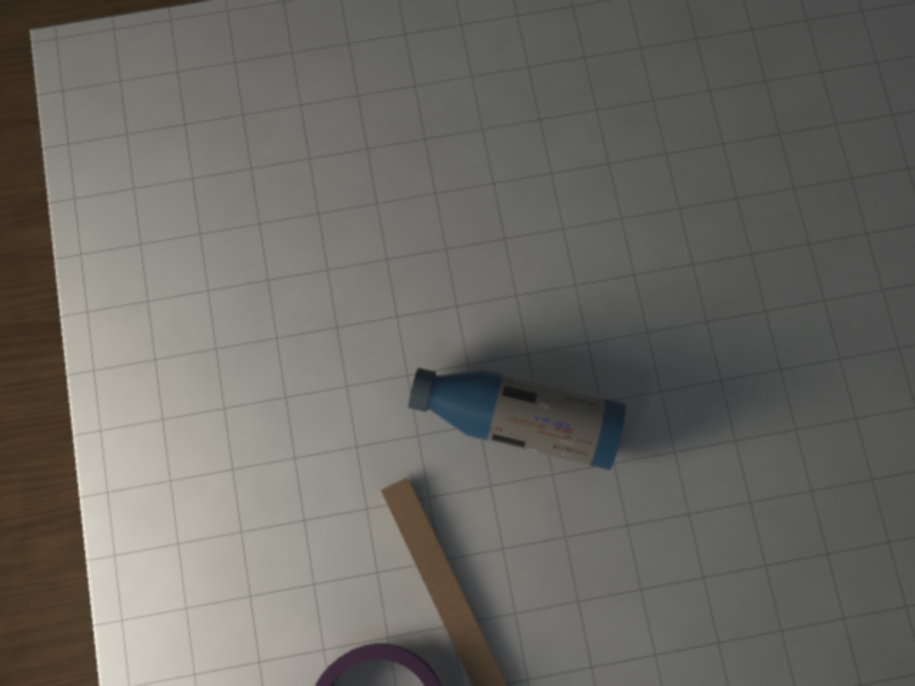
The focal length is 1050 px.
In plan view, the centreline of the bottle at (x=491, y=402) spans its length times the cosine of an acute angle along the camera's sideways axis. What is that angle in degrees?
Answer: 14 deg.
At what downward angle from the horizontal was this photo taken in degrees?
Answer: 78 deg.
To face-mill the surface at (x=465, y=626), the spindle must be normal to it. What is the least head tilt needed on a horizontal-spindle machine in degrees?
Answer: 90 deg.
